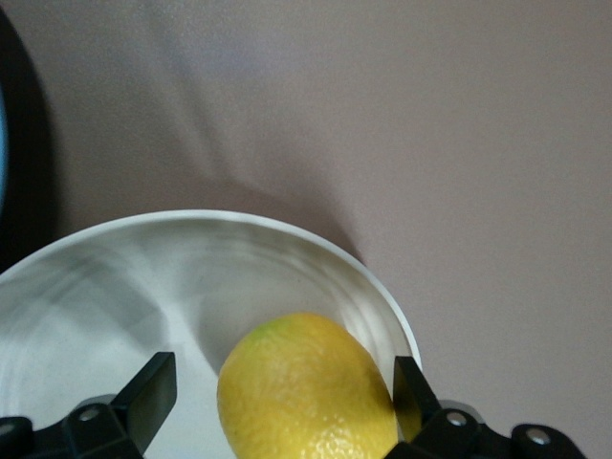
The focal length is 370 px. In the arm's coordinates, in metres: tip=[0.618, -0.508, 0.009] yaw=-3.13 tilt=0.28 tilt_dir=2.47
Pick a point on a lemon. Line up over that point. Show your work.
Lemon: at (306, 392)
Where the gripper would land: (282, 360)
Gap right in the picture ~ 0.001 m
Gap up in the picture ~ 0.021 m, after correcting for the viewing angle (in raw pixels, the point is below the landing spot)
Picture right, in the arm's axes = (cos(yaw), sin(yaw)) = (cos(-3.13), sin(-3.13)) = (-1.000, -0.012)
Picture up, in the arm's axes = (-sin(yaw), cos(yaw)) = (0.012, -1.000)
Move = gap right * picture right + gap up * picture up = 0.001 * (-1.000, -0.012) + 0.021 * (0.012, -1.000) = (-0.001, -0.021) m
Target = tip + move = (0.618, -0.508) + (-0.001, -0.021) = (0.617, -0.529) m
Distance to move = sqrt((-0.001)**2 + (-0.021)**2) = 0.021 m
Lined up before moving (within 0.02 m)? 0.021 >= 0.02, so no
